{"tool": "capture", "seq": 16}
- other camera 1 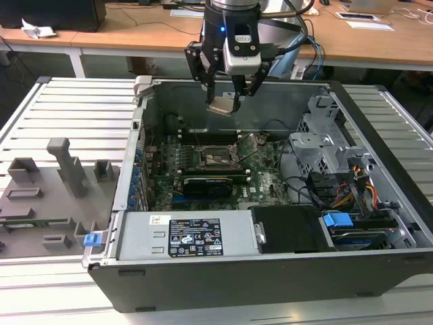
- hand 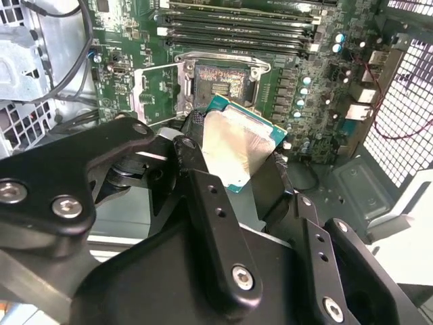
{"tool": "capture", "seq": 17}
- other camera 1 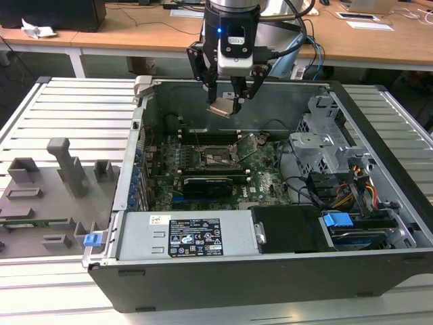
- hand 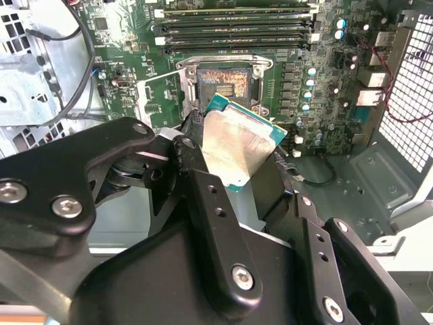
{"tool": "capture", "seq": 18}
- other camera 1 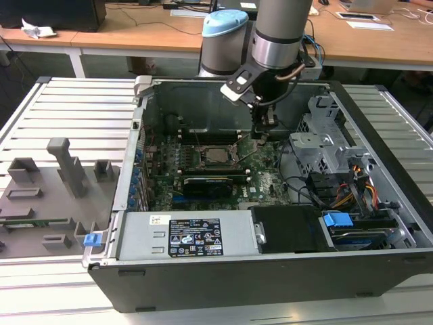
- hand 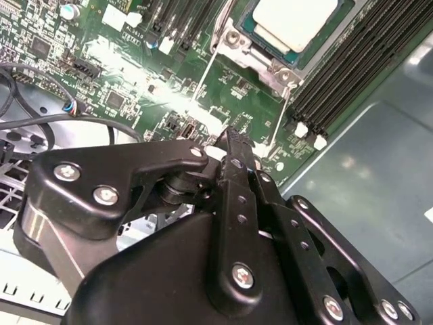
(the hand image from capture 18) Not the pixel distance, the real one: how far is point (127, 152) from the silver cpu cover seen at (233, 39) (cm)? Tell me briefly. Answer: Roughly 12.4 cm.
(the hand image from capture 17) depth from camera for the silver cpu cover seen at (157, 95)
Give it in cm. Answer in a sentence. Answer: It's about 30.6 cm away.
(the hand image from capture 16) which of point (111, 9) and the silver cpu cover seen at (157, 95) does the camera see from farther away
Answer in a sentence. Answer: It would be the silver cpu cover seen at (157, 95).
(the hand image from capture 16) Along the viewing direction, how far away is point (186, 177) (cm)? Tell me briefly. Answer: Roughly 9.2 cm from the viewpoint.
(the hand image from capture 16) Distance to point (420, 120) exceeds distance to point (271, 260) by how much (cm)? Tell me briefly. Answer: 13.8 cm.
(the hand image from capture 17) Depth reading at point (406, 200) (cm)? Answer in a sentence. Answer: It's 21.8 cm away.
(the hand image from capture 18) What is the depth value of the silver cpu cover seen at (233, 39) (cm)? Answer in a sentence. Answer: It's roughly 17.8 cm from the lens.
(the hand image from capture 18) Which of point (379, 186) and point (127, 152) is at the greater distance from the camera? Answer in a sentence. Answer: Point (379, 186), it's more distant.
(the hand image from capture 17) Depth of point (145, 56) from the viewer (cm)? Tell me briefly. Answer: Somewhere near 28.2 cm.
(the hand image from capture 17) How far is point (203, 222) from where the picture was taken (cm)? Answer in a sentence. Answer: It's roughly 7.3 cm from the lens.
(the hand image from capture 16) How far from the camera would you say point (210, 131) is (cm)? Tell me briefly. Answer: Maybe 14.1 cm.
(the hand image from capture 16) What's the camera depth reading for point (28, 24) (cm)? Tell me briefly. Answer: Estimated at 27.6 cm.
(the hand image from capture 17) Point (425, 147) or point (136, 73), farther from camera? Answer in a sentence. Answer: My answer is point (136, 73).
